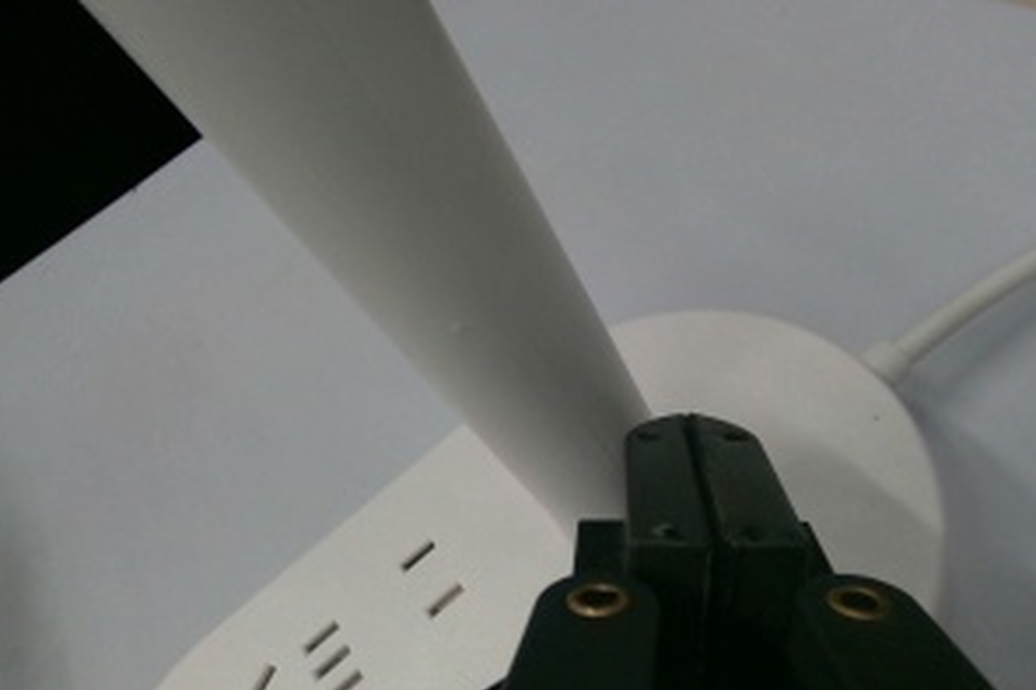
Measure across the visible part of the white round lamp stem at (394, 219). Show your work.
Actual span ≈ 2.1 cm
Edge pixels: (333, 276), (495, 127)
Apparent span = √((495 − 333)² + (276 − 127)²) = 220 px
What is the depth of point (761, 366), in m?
0.15
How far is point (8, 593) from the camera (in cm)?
23.6
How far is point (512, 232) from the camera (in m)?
0.08
